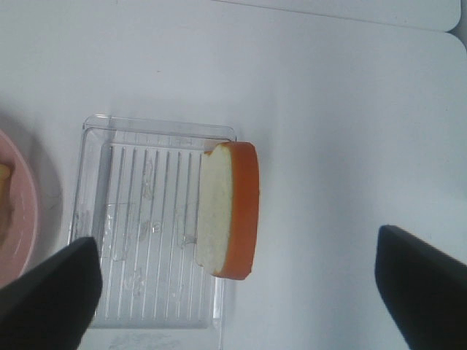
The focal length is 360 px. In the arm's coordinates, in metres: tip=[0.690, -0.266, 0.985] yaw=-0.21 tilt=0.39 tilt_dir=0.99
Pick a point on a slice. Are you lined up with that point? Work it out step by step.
Slice: pixel (229, 186)
Where the gripper would land: (190, 190)
Gap right in the picture ≈ 0.018 m
Gap up in the picture ≈ 0.014 m
Picture right, in the arm's axes = (cos(yaw), sin(yaw)) = (cos(-0.21), sin(-0.21)) = (0.978, -0.208)
Picture up, in the arm's axes = (-sin(yaw), cos(yaw)) = (0.208, 0.978)
Move = gap right × picture right + gap up × picture up = 0.018 × (0.978, -0.208) + 0.014 × (0.208, 0.978) = (0.021, 0.010) m
New position = tip + move = (0.690, -0.266) + (0.021, 0.010) = (0.711, -0.256) m
Length of the move = √(0.021² + 0.010²) = 0.023 m
Lined up (within 0.02 m)? 0.023 ≥ 0.02, so no
